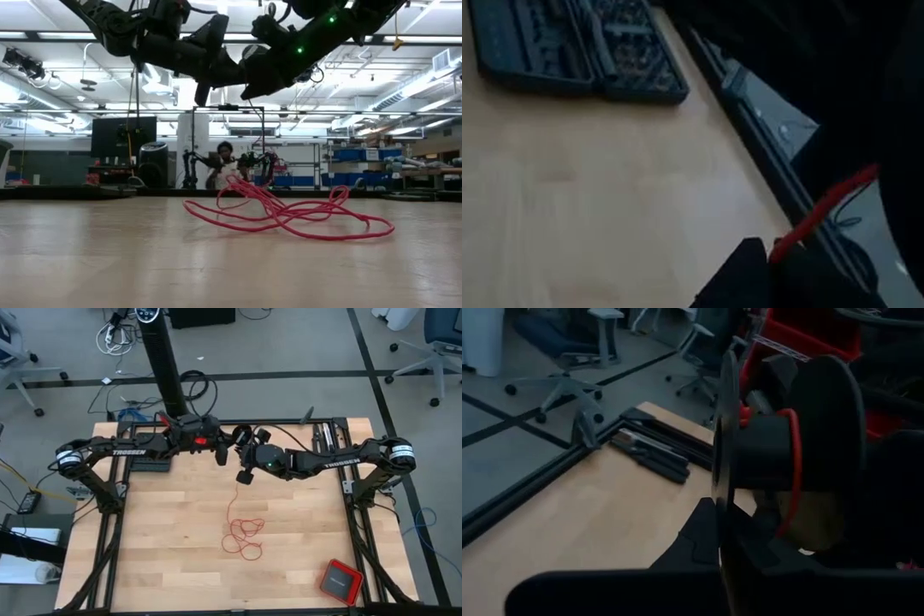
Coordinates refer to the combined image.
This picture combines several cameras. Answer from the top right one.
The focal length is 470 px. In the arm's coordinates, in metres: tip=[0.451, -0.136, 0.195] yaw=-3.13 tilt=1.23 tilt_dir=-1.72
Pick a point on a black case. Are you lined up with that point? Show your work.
Black case: at (569, 32)
Where the gripper would land if it went straight down: (770, 257)
Offset right in the picture ≈ -0.097 m
Offset up in the picture ≈ 0.335 m
Picture right, in the arm's axes = (cos(yaw), sin(yaw)) = (cos(-3.13), sin(-3.13)) = (-1.000, -0.012)
Picture up, in the arm's axes = (-sin(yaw), cos(yaw)) = (0.012, -1.000)
Move = offset right × picture right + offset up × picture up = -0.097 × (-1.000, -0.012) + 0.335 × (0.012, -1.000) = (0.101, -0.334) m
Target = tip + move = (0.451, -0.136) + (0.101, -0.334) = (0.552, -0.470) m
Distance to move = √(0.101² + (-0.334)²) = 0.349 m
Lined up (within 0.02 m)? 0.349 ≥ 0.02, so no
